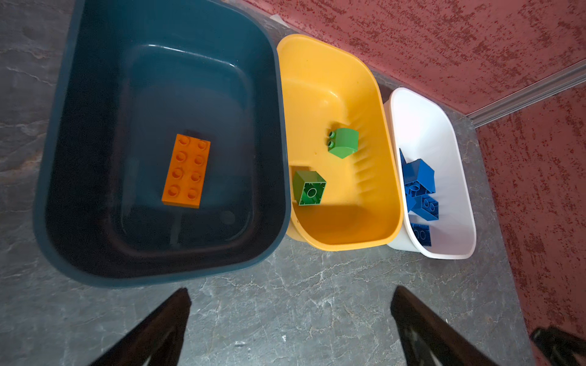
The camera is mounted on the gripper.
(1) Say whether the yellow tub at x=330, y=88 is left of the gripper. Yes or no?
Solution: no
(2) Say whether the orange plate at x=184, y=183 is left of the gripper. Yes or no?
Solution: yes
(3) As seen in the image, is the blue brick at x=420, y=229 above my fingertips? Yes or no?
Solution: Yes.
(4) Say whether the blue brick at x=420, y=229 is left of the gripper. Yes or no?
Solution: no
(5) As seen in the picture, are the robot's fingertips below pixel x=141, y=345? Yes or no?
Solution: No.
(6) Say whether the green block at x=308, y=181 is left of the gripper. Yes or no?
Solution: no
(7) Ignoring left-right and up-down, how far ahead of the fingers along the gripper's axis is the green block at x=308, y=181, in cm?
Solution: 15.9 cm or so.
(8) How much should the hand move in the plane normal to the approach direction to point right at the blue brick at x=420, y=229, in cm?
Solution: Move 21.1 cm right and 12.6 cm down.
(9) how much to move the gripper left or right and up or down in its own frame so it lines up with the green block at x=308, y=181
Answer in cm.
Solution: Go 2.3 cm right and 2.3 cm down.
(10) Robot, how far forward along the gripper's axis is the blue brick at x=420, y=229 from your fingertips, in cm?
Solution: 20.0 cm along the approach axis.
